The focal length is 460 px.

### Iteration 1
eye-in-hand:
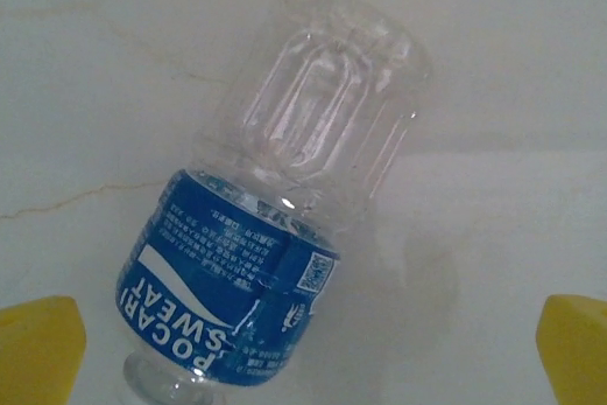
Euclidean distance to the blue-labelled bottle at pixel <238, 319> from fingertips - 1.6 inches

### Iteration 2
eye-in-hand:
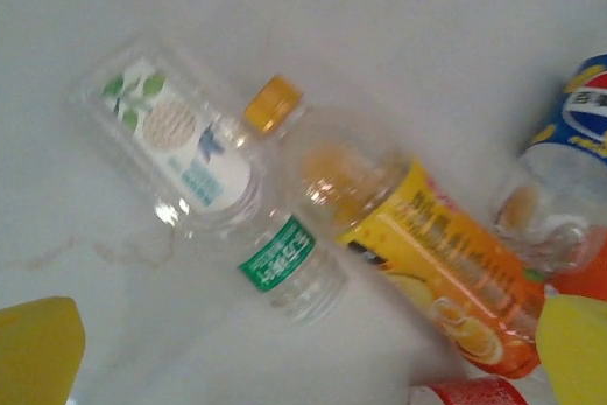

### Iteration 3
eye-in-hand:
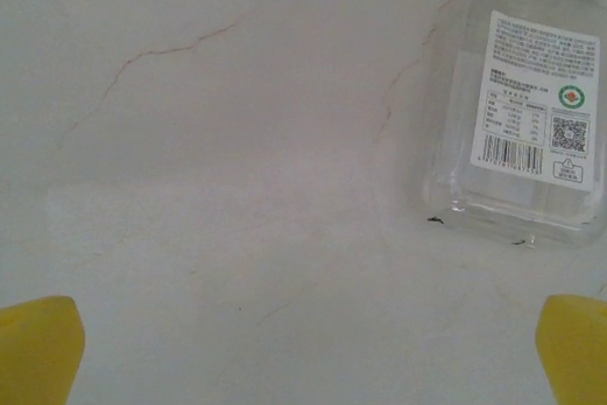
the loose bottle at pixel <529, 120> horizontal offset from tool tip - 4.3 inches to the right

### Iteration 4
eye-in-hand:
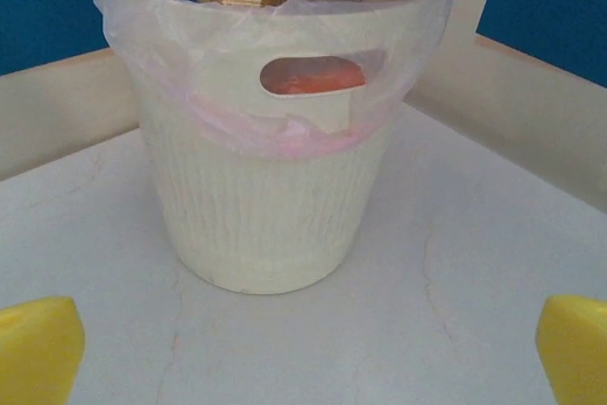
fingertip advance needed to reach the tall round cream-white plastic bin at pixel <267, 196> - 9.5 inches
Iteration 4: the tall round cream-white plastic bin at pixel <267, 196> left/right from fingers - 1.2 inches to the left
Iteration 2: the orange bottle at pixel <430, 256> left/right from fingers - 2.4 inches to the right
